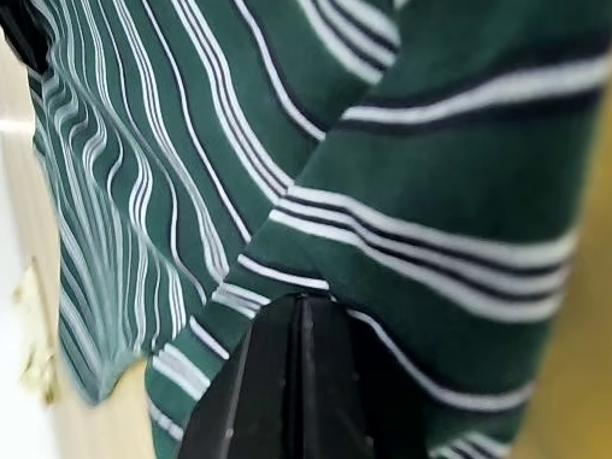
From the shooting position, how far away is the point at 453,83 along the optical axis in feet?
0.235

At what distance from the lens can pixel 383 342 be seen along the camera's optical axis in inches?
3.03

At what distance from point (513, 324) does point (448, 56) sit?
0.172 ft

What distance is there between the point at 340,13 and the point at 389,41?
0.050 feet

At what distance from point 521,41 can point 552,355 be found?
0.059 metres

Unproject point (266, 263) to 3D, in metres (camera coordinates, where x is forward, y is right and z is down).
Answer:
(0.101, -0.011, 0.010)

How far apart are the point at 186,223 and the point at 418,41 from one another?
3.92 inches

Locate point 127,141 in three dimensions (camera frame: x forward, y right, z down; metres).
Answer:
(0.179, -0.087, -0.042)

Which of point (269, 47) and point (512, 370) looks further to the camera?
point (269, 47)

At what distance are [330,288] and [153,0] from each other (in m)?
0.132

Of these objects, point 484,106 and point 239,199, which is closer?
point 484,106

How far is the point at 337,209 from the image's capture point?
0.275 ft

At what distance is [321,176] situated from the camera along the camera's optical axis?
8.7cm

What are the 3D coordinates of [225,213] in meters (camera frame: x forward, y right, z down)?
(0.122, -0.027, -0.005)

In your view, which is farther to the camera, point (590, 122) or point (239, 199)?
point (239, 199)

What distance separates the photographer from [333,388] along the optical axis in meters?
0.058

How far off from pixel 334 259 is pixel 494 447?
0.174ft

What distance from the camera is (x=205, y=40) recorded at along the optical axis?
0.121m

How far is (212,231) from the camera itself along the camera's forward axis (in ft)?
0.421

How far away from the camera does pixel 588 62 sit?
6.0cm

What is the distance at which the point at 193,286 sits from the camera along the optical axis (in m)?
0.139
